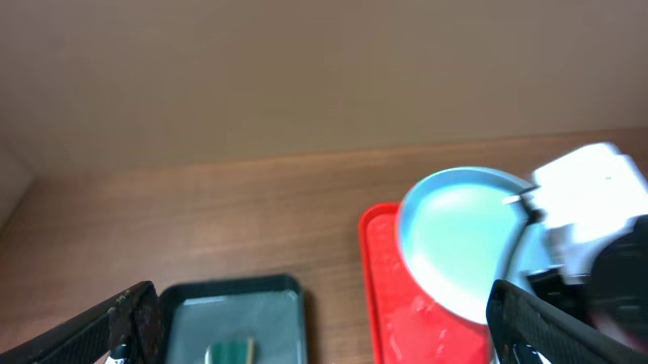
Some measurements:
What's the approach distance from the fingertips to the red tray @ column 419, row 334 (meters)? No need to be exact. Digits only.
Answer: 0.22
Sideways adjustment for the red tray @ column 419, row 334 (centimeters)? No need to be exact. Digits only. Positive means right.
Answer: 12
